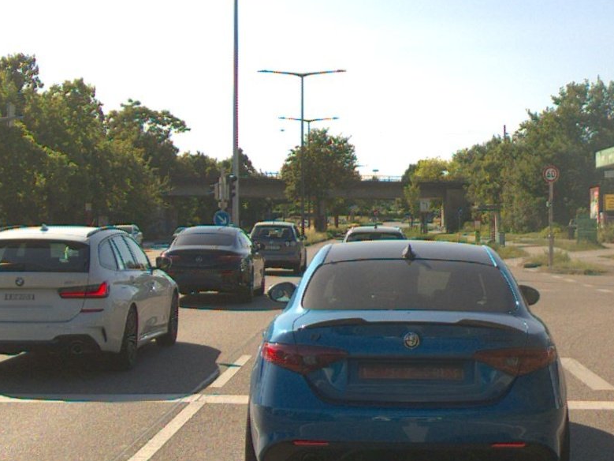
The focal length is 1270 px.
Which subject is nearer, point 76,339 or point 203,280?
point 76,339

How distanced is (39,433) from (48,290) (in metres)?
3.01

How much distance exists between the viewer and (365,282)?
7040 millimetres

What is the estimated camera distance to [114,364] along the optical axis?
42.5ft

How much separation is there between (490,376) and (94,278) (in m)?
6.81

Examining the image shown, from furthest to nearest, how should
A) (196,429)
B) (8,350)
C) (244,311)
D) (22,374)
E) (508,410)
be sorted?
(244,311)
(22,374)
(8,350)
(196,429)
(508,410)

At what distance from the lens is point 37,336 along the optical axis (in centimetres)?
1221

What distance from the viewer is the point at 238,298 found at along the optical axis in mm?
24953

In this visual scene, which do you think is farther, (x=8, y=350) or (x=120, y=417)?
(x=8, y=350)

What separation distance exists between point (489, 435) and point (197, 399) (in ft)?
17.2

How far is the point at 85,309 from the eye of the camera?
40.2ft

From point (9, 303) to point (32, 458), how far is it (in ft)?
13.0

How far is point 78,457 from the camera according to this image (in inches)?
335

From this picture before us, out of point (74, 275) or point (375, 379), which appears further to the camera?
point (74, 275)

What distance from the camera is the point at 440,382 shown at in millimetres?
6408

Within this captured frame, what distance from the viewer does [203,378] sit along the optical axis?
12765 mm

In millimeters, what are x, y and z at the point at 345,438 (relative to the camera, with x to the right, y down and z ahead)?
(195, 988, 6368)

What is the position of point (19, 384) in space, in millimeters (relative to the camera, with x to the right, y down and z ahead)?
(-2721, 1392, 12426)

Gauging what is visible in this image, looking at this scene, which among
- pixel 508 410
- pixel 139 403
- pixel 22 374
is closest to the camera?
pixel 508 410

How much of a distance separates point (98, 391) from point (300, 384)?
18.7 ft

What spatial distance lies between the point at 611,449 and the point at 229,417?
308 centimetres

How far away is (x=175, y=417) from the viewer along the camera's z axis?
33.5ft

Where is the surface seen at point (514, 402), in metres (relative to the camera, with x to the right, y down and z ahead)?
(1.06, 0.83, 6.42)
